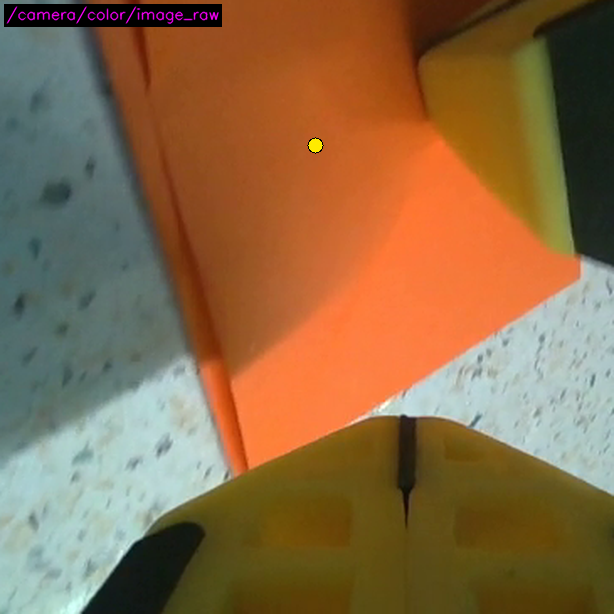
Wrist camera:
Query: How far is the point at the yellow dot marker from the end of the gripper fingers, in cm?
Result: ~5.0 cm.
